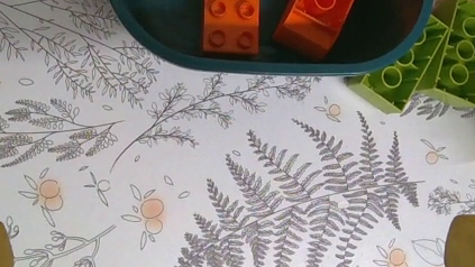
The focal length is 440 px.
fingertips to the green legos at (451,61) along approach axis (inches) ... 7.2
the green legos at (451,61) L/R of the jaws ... right
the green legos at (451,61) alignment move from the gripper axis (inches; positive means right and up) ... [5.7, -1.5]
